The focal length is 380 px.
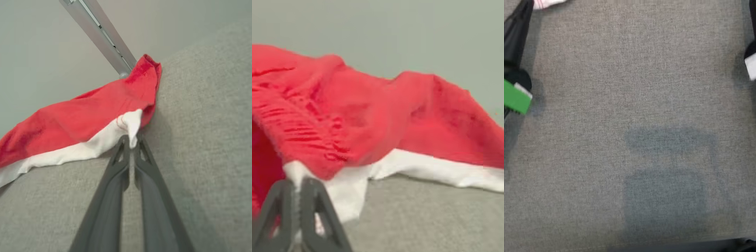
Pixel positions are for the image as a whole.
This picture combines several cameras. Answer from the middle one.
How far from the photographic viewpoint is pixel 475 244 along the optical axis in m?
0.214

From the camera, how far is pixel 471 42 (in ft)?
2.900

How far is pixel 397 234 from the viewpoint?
0.178 metres

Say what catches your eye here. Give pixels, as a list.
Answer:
- garment (284, 90)

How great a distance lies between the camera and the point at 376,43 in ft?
2.445

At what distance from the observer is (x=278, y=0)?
574 mm

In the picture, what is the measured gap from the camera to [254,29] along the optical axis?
1.920 ft

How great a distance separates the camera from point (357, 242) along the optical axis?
156mm
